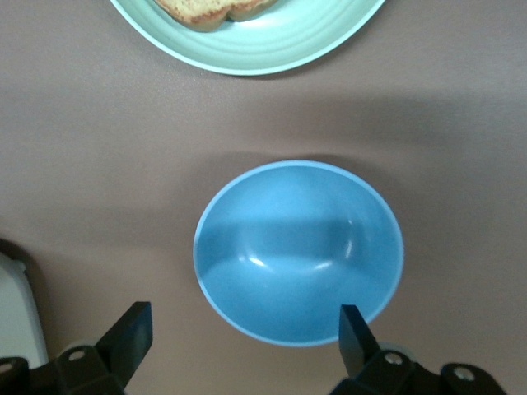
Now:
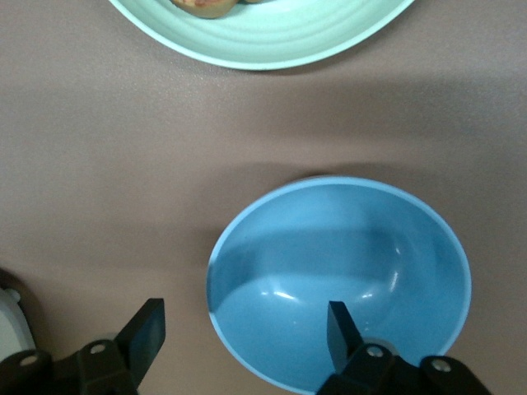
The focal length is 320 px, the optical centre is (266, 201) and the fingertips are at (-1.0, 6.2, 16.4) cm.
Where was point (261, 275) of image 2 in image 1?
[240, 248]
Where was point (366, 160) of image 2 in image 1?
[329, 151]
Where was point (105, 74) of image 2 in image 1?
[113, 73]
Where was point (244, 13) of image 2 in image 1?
[230, 29]
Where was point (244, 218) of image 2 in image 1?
[225, 193]
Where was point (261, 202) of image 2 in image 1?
[239, 180]
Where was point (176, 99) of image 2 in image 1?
[172, 97]
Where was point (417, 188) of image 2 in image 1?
[372, 177]
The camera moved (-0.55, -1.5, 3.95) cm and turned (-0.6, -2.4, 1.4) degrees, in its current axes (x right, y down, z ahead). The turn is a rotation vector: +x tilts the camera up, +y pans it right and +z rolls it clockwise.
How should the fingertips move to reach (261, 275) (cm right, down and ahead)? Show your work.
Match in image 1: (240, 248)
Lens distortion: small
Corrected for the turn = (240, 248) rotated by (0.6, 2.4, -1.4) degrees = (255, 245)
Shift in y = 245 − 275 = -30 px
Pixels from centre = 245 − 201 = 44 px
Depth = (focal length × move down − pixels from centre × move ahead) / shift = (320 × (-1.5) − 44 × 3.95) / (-30) = (-480 − 173.8) / (-30) = -653.8 / (-30) = 21.8 cm
Right of the camera = (x − centre x) × depth / focal length = (261 − 266) × 21.8 / 320 = -0.3 cm
Down from the camera = (y − centre y) × depth / focal length = (275 − 201) × 21.8 / 320 = 5.0 cm
Offset = (right, down, depth) − fingertips = (-0.3, 5.0, 21.8) − (-1.0, 6.2, 16.4) = (0.7, -1.2, 5.4) cm
Between the fingers? no
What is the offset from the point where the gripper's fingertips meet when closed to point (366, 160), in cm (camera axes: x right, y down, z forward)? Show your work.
Match in image 1: (329, 151)
Lens distortion: small
Corrected for the turn = (329, 151) rotated by (0.6, 2.4, -1.4) degrees = (342, 145)
Shift in x = 342 − 366 = -24 px
Pixels from centre = 342 − 266 = 76 px
Depth = (focal length × move right − pixels from centre × move ahead) / shift = (320 × (-0.55) − 76 × 3.95) / (-24) = (-176 − 300.2) / (-24) = -476.2 / (-24) = 19.8 cm
Right of the camera = (x − centre x) × depth / focal length = (366 − 266) × 19.8 / 320 = 6.2 cm
Down from the camera = (y − centre y) × depth / focal length = (160 − 201) × 19.8 / 320 = -2.5 cm
Offset = (right, down, depth) − fingertips = (6.2, -2.5, 19.8) − (-1.0, 6.2, 16.4) = (7.2, -8.7, 3.4) cm
Between the fingers? no
